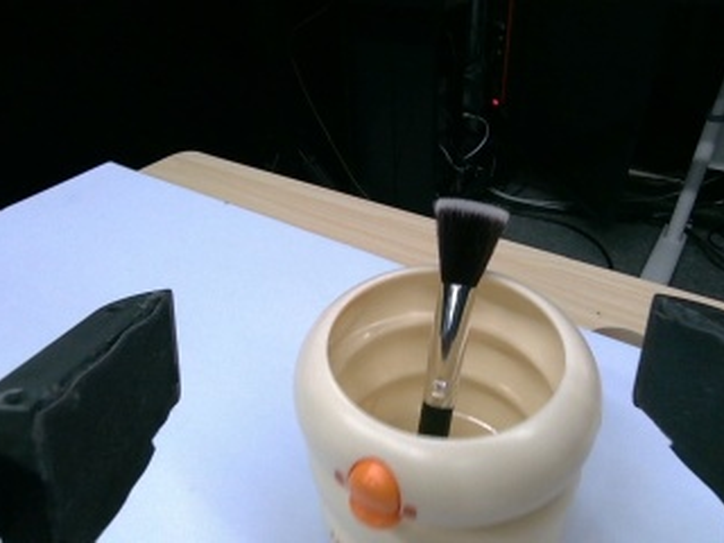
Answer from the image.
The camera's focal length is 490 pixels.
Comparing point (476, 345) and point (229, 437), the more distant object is point (229, 437).
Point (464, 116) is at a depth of 156.7 centimeters.
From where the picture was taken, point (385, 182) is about 148.1 centimeters away.
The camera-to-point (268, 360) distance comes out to 29.6 centimeters.
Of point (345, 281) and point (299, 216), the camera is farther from point (299, 216).
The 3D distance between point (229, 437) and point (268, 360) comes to 5.4 centimeters.
